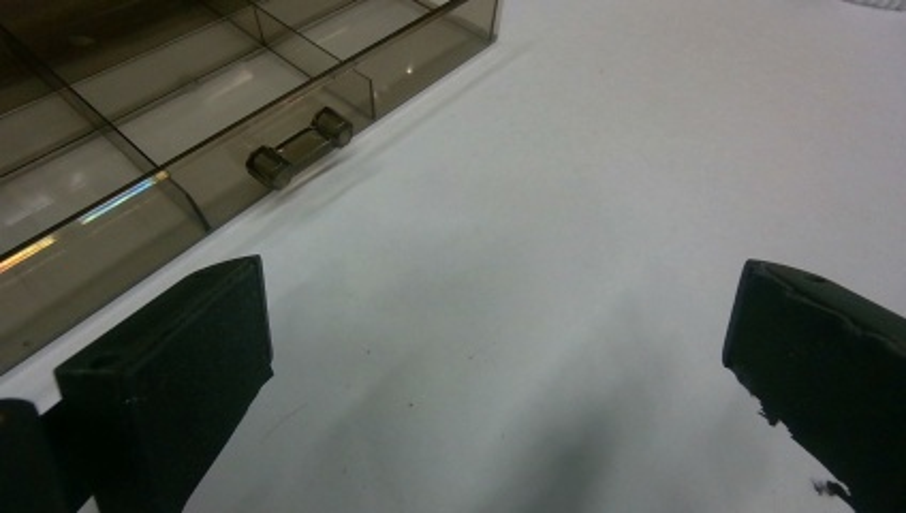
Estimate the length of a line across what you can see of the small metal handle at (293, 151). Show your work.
True span ≈ 3.4 cm
Opposite edges: (256, 178), (344, 117)
Span in the image = √((344 - 256)² + (178 - 117)²) = 107 px
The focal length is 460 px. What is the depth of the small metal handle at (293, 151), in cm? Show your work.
Distance = focal length × true span / span in the image = 460 × 3.4 / 107 = 14.6 cm
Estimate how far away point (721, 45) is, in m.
0.221
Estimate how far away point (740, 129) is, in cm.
18.7
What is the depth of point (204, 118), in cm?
17.1
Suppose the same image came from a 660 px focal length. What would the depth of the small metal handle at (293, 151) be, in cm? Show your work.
Distance = focal length × true span / span in the image = 660 × 3.4 / 107 = 21.0 cm
